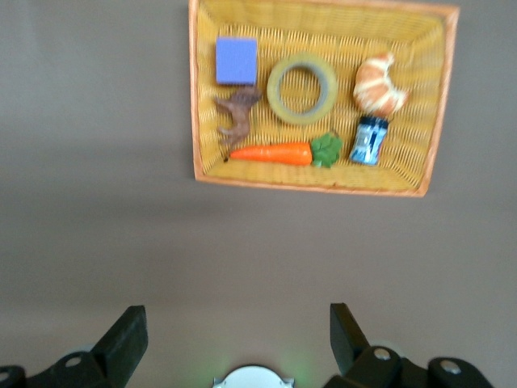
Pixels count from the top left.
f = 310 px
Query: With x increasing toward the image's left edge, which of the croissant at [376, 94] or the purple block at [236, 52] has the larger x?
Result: The purple block
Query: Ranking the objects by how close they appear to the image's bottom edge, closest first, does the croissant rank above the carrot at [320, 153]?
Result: No
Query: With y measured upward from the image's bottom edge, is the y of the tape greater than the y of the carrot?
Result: Yes
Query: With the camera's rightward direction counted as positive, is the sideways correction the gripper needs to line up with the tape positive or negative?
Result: Positive
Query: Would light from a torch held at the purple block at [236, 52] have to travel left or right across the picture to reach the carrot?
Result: Right
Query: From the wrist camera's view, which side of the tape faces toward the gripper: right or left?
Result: Left
